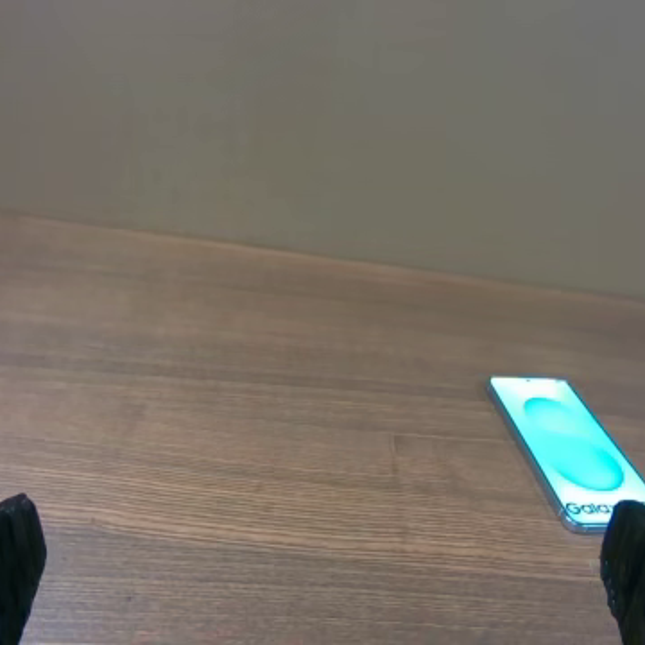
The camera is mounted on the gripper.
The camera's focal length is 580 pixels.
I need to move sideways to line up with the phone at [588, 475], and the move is six inches right.
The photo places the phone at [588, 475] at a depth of fifteen inches.
